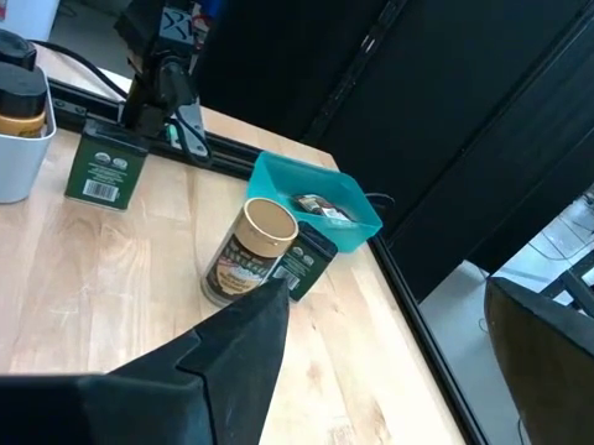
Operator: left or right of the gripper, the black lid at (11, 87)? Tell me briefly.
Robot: Going by the photo, left.
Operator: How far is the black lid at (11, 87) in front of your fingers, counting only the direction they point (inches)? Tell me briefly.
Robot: It's 8.9 inches.
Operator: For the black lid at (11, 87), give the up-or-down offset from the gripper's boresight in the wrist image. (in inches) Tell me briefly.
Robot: It's 1.9 inches up.
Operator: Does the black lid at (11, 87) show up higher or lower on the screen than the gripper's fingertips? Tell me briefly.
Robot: The black lid at (11, 87) is higher in the image.
